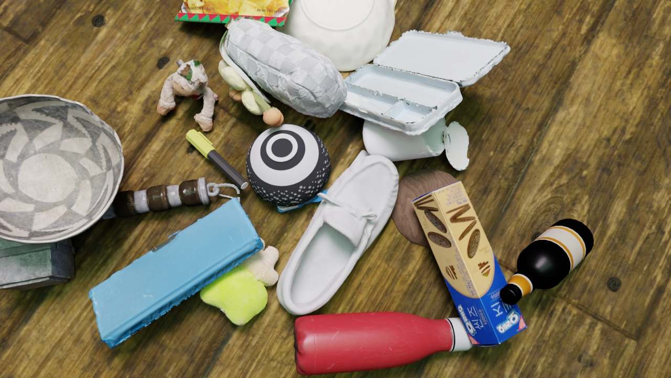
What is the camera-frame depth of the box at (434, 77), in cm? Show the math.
Edge pixels: (340, 108), (509, 46)
True size across the line of sight: about 24.9 cm
Size in pixels = sqrt((509 - 340)^2 + (108 - 46)^2) = 180 px
Focal length: about 480 px
Depth = focal length * true size / size in pixels = 480 * 24.9 / 180 = 66.4 cm
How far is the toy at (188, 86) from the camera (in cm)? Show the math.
Edge pixels: (182, 60), (161, 115)
True size across the line of sight: about 8.4 cm
Size in pixels = sqrt((182 - 161)^2 + (115 - 60)^2) = 59 px
Depth = focal length * true size / size in pixels = 480 * 8.4 / 59 = 68.3 cm
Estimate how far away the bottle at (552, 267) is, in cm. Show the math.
Edge pixels: (583, 223), (504, 303)
True size across the line of sight: about 14.6 cm
Size in pixels = sqrt((583 - 504)^2 + (303 - 223)^2) = 112 px
Depth = focal length * true size / size in pixels = 480 * 14.6 / 112 = 62.6 cm
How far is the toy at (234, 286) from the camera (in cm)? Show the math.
Edge pixels: (203, 301), (278, 251)
True size across the line of sight: about 12.4 cm
Size in pixels = sqrt((278 - 203)^2 + (301 - 251)^2) = 90 px
Depth = focal length * true size / size in pixels = 480 * 12.4 / 90 = 66.1 cm
